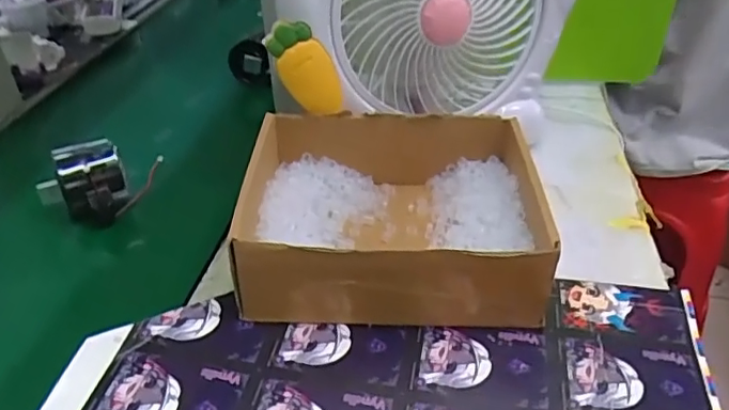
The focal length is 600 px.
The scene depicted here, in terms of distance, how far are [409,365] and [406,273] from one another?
0.06 metres

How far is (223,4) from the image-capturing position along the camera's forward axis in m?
1.02

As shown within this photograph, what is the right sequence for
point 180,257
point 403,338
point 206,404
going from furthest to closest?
point 180,257 → point 403,338 → point 206,404

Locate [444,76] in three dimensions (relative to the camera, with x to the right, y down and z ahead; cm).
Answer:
(7.0, -11.3, 52.7)

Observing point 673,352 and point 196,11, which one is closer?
point 673,352

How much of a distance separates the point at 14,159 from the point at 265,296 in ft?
1.42

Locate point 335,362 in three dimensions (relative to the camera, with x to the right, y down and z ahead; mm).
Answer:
(-19, 102, 388)

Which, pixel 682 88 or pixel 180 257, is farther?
pixel 682 88

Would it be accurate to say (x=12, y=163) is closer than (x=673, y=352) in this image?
No

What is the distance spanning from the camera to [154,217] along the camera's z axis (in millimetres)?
575

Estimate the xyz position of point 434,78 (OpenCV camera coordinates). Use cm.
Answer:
(6.1, -11.1, 52.9)

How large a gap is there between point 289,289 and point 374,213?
0.13m

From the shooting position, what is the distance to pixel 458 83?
1.751ft

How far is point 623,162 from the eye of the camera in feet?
1.87

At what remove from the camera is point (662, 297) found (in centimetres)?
42.4

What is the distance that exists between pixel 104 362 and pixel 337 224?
192mm

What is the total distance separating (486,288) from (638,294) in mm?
120

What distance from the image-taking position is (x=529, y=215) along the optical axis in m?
0.43

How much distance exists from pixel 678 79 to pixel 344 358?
744 mm

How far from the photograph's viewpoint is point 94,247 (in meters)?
0.54

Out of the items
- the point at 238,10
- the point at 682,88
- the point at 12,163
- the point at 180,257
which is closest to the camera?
the point at 180,257

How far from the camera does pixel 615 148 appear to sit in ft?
1.90

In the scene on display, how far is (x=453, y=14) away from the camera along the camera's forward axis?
497mm
